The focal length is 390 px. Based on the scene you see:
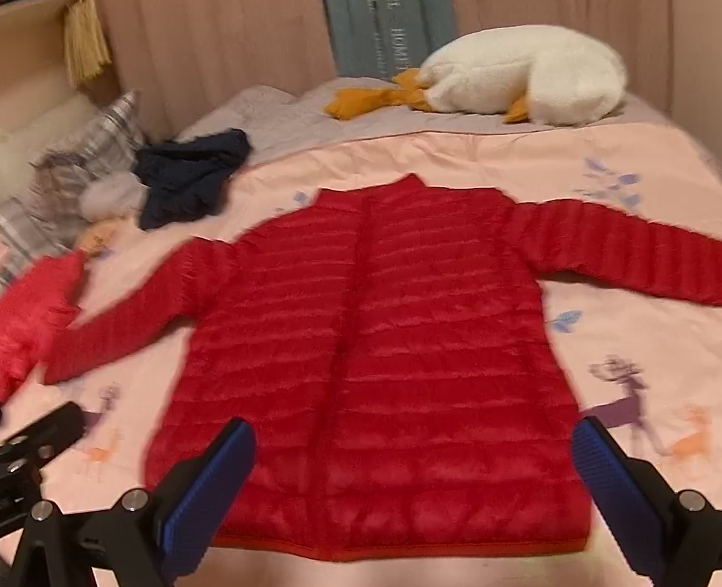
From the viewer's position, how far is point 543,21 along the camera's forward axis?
1.000m

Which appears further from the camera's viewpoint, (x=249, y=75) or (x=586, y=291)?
(x=249, y=75)

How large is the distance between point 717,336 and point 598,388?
0.567 feet

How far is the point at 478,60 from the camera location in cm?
71.3

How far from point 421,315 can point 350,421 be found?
0.465 ft

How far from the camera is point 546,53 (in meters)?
0.628

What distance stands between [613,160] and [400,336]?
598 mm

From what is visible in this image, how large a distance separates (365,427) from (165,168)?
2.616 ft

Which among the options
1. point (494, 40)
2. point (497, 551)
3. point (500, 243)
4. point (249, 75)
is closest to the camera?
point (497, 551)

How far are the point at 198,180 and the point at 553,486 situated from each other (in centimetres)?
84.1

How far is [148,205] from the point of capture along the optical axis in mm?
822

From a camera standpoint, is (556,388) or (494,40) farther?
(494,40)

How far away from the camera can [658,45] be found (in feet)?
2.896

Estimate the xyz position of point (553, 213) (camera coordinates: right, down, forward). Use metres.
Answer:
(0.256, -0.112, 0.464)

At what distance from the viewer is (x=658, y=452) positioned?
0.223 meters

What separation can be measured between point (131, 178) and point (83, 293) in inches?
15.77

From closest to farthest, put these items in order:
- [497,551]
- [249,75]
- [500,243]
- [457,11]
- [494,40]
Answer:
[497,551], [500,243], [494,40], [457,11], [249,75]

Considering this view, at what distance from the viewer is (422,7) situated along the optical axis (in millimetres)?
1069

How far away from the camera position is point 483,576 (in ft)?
0.667

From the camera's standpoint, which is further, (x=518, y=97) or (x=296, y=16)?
(x=296, y=16)

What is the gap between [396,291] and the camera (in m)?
0.426

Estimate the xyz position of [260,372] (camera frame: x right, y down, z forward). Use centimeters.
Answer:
(-10.2, 7.7, 37.1)

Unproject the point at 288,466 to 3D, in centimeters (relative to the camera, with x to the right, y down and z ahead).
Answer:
(-5.9, 13.2, 27.3)
